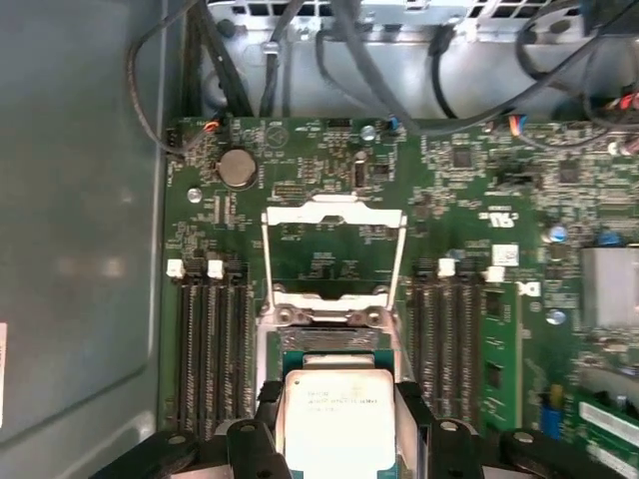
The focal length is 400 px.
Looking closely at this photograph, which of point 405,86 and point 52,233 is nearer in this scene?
point 52,233

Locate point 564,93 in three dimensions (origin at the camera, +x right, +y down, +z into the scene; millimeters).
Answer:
(143, -87, 227)

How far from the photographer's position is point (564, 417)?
19.1 centimetres

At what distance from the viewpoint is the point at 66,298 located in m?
0.138

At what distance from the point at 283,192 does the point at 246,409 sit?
0.115 meters

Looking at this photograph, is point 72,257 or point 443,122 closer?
point 72,257

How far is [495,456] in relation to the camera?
10.3 centimetres

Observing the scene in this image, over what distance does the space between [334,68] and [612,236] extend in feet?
0.591

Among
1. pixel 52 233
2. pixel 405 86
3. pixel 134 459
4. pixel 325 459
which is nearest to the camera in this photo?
pixel 134 459

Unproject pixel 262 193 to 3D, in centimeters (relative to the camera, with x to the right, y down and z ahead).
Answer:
(-3.0, -2.8, 21.6)

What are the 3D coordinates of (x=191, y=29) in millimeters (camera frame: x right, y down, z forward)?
(-75, -127, 233)

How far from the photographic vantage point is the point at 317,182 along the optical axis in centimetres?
21.6

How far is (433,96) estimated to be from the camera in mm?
229

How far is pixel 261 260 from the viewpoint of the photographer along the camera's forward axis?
0.213 m

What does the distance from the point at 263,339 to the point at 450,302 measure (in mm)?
100

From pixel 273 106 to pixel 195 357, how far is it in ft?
0.490

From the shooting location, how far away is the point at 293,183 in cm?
21.6

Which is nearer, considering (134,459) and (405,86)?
(134,459)

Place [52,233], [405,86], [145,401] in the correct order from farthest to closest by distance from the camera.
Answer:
[405,86] → [145,401] → [52,233]

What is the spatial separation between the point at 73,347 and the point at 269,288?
9.0 cm

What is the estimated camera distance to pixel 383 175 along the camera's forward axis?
21.1 centimetres

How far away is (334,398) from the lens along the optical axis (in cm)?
15.3

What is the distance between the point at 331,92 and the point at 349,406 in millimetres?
173
